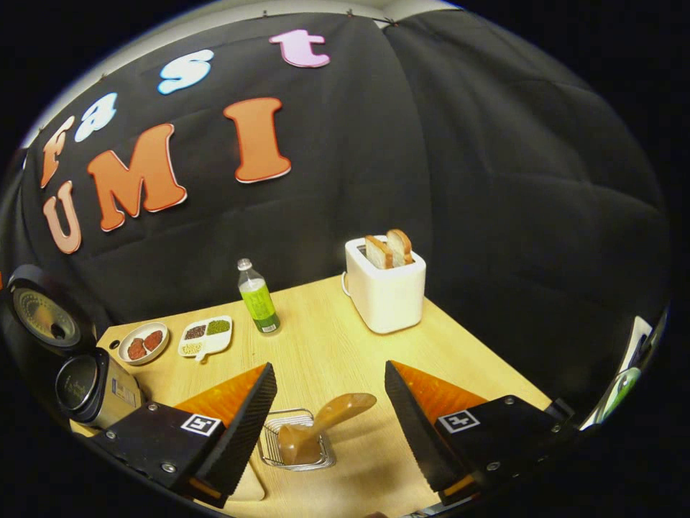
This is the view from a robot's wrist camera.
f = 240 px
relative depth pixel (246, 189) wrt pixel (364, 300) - 15 centimetres
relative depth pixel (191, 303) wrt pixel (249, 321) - 10 centimetres
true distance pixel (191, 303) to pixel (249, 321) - 30 centimetres
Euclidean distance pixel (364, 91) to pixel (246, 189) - 57 centimetres
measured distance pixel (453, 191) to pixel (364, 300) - 54 centimetres
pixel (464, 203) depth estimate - 67 centimetres
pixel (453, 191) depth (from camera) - 70 centimetres
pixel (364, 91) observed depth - 60 centimetres
